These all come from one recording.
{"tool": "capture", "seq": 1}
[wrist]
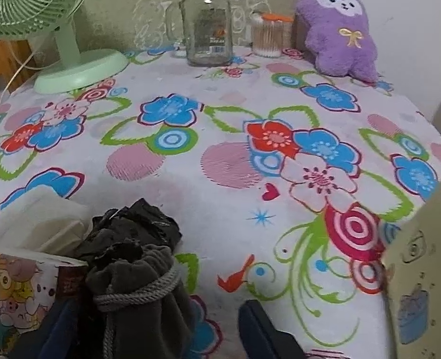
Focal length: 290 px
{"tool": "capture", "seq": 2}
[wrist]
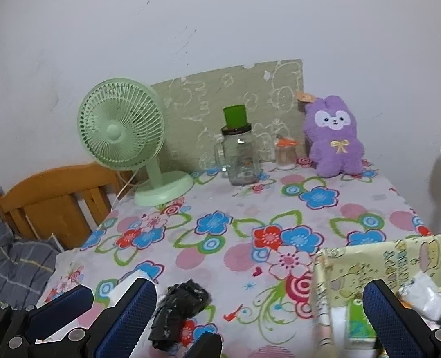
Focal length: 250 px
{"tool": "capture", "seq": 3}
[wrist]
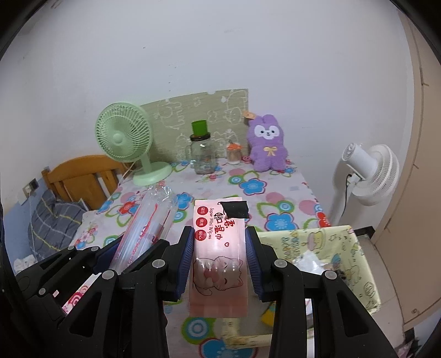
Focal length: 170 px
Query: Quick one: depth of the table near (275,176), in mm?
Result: 549
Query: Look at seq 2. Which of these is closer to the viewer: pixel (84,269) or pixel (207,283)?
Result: pixel (207,283)
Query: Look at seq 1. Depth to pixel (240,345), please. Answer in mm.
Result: 139
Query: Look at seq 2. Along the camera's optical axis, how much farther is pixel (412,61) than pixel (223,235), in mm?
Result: 76
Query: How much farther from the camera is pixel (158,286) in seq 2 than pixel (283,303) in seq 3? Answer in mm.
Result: 304
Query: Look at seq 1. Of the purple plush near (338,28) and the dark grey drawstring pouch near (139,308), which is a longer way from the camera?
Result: purple plush
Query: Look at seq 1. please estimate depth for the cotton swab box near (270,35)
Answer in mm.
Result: 474
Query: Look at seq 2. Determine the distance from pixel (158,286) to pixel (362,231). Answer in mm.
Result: 342
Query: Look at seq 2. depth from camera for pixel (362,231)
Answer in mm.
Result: 362
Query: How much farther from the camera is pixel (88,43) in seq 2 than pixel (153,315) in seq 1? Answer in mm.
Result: 545
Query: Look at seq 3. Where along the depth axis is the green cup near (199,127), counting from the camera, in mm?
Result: 535
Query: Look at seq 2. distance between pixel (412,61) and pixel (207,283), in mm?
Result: 787
